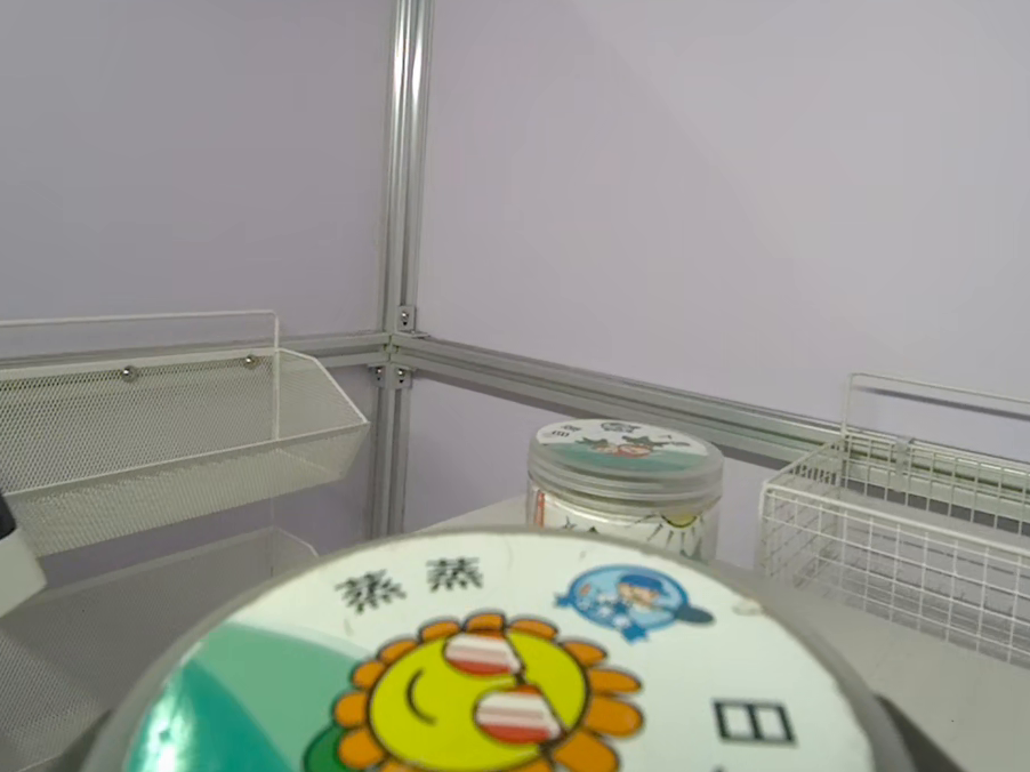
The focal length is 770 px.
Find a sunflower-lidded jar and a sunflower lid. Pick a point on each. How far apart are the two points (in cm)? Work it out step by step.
Sunflower-lidded jar: pixel (627, 481), depth ≈ 30.5 cm
Sunflower lid: pixel (497, 771), depth ≈ 6.9 cm
Offset in the image plane ≈ 6.0 cm
Depth offset = 30.5 - 6.9 = 23.6 cm
Total distance = sqrt(offset in the image plane^2 + depth offset^2) = sqrt(6.0^2 + 23.6^2) = 24.4 cm
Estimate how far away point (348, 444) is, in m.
0.665
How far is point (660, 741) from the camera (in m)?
0.072
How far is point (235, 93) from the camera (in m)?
0.726
